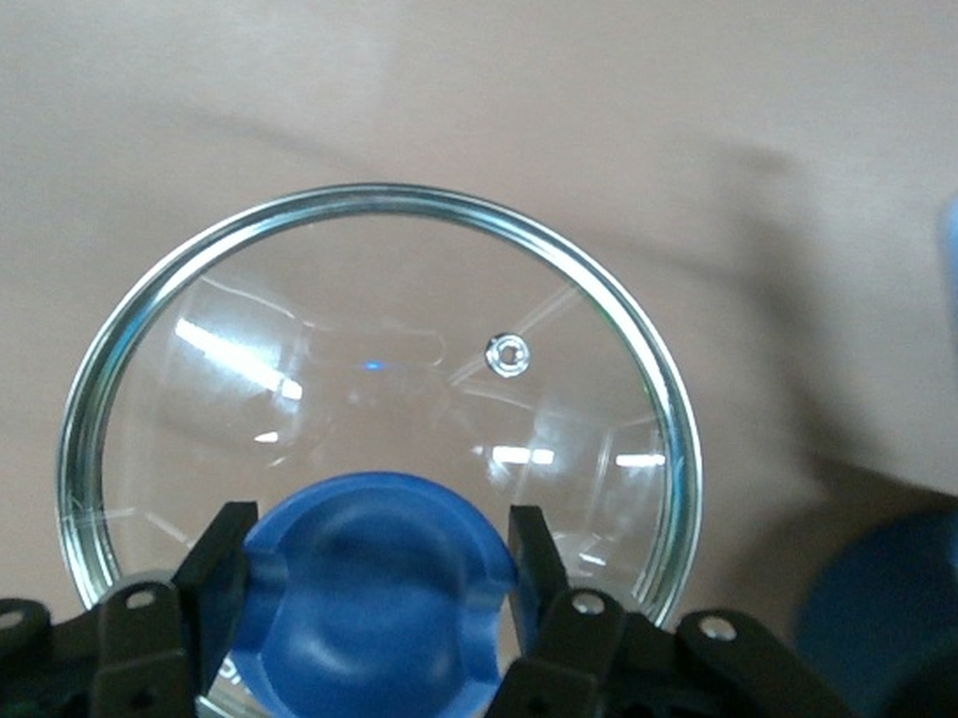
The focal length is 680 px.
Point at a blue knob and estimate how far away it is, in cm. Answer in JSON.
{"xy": [376, 578], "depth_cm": 14.1}
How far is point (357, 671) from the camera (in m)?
0.137
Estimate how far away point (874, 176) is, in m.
0.316
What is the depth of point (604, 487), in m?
0.334
